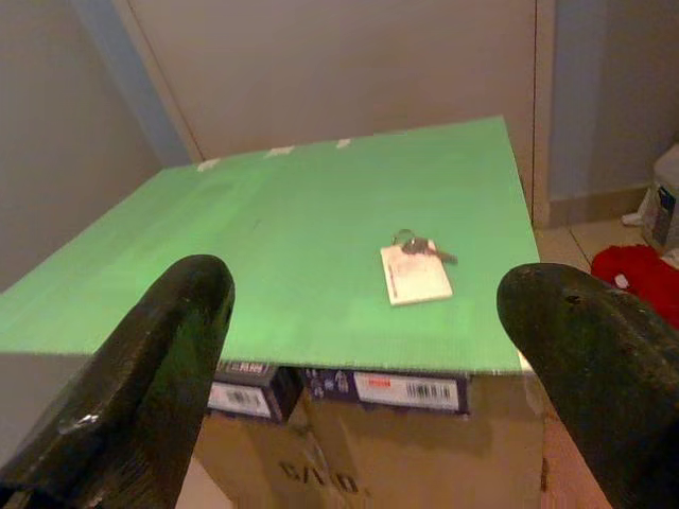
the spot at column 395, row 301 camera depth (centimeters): 36.3
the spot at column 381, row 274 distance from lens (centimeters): 39.7
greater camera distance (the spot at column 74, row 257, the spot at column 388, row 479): spot at column 74, row 257
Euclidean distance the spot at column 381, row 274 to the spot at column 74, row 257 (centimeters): 45.0
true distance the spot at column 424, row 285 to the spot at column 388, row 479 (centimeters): 28.4
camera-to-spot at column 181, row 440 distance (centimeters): 7.1
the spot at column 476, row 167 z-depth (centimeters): 51.6
